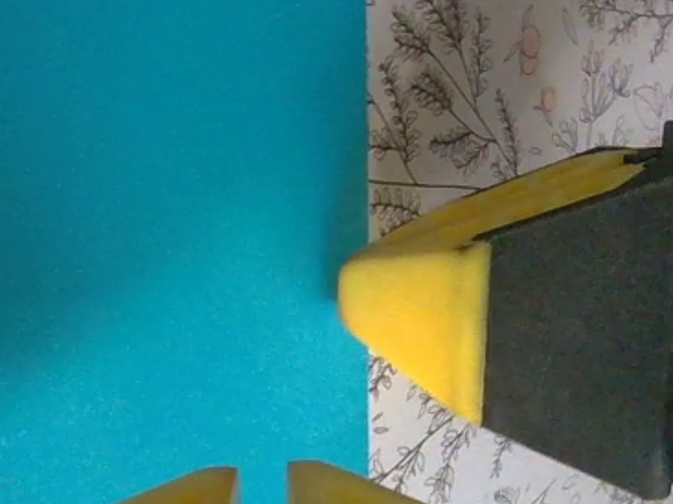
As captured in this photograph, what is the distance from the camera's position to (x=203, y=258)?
0.445 ft

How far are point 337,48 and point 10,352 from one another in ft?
0.293

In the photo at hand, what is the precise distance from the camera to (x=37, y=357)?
0.115 meters

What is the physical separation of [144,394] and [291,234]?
4.5 cm

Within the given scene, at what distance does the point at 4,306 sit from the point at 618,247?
0.334 feet

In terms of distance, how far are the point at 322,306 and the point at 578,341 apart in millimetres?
54

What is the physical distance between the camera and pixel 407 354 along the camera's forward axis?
143 mm

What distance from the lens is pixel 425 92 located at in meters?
0.179

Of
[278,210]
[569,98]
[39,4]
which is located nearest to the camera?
[39,4]

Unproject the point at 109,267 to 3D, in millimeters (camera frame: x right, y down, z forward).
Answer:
(-40, 3, 122)

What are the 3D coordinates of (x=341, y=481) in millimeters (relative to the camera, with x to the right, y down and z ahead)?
(0, 27, 85)

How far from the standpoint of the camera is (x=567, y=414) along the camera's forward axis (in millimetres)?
133

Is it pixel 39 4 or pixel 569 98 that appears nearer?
pixel 39 4

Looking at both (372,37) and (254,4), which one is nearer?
(254,4)

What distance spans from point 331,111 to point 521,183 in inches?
1.80

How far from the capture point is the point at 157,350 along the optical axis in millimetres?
132

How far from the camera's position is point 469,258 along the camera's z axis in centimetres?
12.9

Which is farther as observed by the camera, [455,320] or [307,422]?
[307,422]

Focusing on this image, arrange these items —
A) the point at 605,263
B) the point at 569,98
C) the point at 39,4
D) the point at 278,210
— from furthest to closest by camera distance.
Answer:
the point at 569,98 > the point at 278,210 > the point at 605,263 > the point at 39,4

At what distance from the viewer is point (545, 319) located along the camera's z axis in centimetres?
13.0

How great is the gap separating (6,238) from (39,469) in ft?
0.136

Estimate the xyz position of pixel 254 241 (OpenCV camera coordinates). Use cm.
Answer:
(-1.7, -0.2, 14.4)

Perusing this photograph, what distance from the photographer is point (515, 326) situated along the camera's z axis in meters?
0.131
